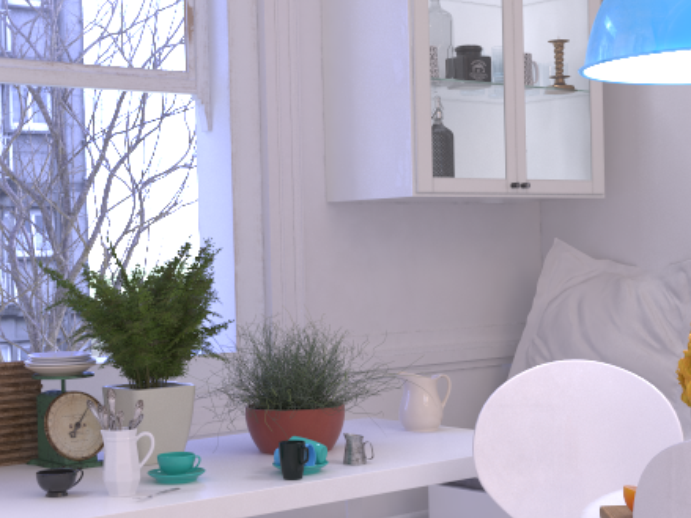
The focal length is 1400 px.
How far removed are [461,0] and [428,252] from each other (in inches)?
33.4

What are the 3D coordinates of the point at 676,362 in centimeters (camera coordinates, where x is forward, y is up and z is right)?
(429, -32, 102)

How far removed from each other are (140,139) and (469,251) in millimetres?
1517

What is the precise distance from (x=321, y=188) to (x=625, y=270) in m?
1.05

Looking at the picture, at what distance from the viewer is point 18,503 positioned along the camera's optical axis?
2.70 metres

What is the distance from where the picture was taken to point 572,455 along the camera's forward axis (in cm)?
298

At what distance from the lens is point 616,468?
9.69 feet

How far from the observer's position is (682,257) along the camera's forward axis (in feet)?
14.2

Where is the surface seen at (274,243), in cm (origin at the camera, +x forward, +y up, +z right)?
(406, 5, -21)

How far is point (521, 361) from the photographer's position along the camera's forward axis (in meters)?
4.52

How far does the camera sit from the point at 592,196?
438 cm

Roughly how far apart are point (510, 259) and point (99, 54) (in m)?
1.59

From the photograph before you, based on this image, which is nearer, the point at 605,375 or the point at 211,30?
the point at 605,375

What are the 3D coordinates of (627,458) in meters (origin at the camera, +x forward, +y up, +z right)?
(2.95, -0.42, 0.60)

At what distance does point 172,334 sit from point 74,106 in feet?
14.6

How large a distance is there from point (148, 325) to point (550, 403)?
894 millimetres

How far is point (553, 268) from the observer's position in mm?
4536

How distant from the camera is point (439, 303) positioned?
177 inches

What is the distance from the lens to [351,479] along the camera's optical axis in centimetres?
292
